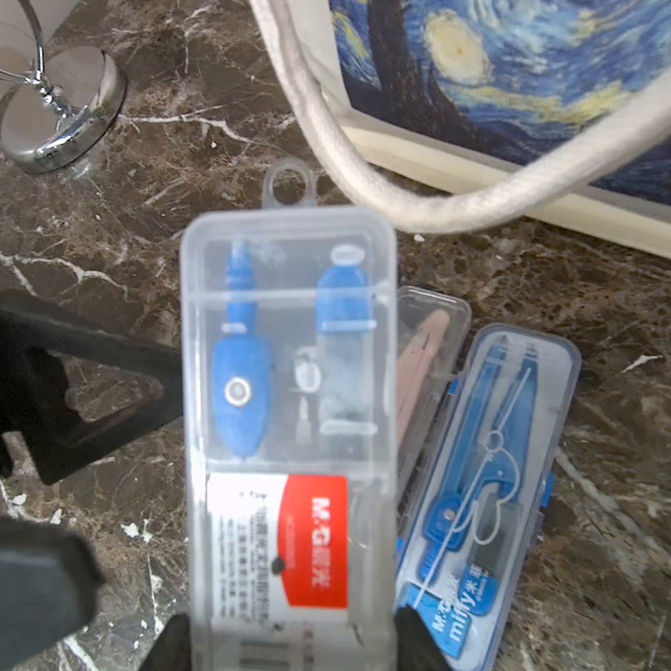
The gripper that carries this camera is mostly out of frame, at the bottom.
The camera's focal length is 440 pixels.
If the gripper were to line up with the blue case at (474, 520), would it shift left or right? right
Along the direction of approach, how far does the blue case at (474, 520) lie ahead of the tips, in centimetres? 9.1 cm
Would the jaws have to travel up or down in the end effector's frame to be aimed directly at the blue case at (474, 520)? down
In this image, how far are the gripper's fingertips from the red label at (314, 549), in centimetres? 2.8 cm
